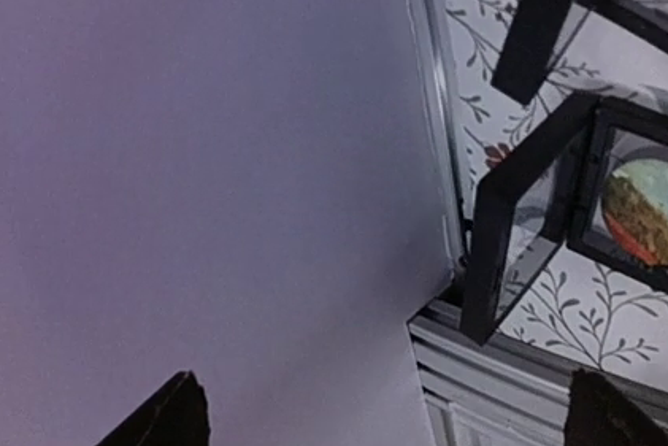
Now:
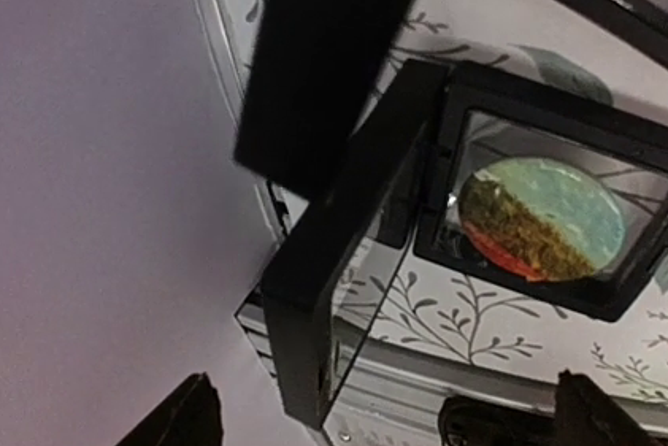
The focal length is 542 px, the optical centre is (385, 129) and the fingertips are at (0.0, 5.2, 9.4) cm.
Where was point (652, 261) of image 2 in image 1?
out of view
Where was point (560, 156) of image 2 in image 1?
out of view
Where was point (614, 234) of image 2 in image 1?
out of view
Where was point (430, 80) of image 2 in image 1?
[586, 104]
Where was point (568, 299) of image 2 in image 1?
out of view
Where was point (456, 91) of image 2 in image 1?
[602, 112]
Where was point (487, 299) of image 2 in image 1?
[618, 298]
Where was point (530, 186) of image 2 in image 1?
[648, 180]
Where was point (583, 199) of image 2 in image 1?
out of view
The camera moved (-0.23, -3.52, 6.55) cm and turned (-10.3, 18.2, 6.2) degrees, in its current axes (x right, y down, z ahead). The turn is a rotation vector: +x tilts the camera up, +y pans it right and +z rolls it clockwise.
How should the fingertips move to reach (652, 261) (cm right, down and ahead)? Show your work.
In image 1: out of view, so can't triangulate
Depth ≈ 13.0 cm
Right of the camera ≈ 7.1 cm
Down from the camera ≈ 3.5 cm
Offset = (right, down, depth) − fingertips = (7.1, 3.5, 13.0) − (0.0, 5.2, 9.4) = (7.1, -1.7, 3.6) cm
Between the fingers? no
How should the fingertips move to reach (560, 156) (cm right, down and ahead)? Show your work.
In image 1: out of view, so can't triangulate
Depth ≈ 12.6 cm
Right of the camera = (x − centre x) × depth / focal length = (560 − 385) × 12.6 / 542 = 4.1 cm
Down from the camera = (y − centre y) × depth / focal length = (156 − 129) × 12.6 / 542 = 0.6 cm
Offset = (right, down, depth) − fingertips = (4.1, 0.6, 12.6) − (0.0, 5.2, 9.4) = (4.1, -4.6, 3.2) cm
Between the fingers? no
